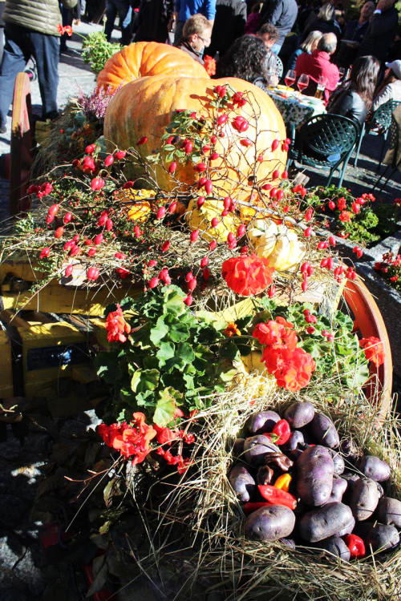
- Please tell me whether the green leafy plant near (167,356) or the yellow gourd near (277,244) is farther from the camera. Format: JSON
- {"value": "yellow gourd"}
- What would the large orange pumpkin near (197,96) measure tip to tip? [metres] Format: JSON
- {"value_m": 0.51}
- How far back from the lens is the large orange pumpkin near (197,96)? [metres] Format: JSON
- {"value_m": 1.72}
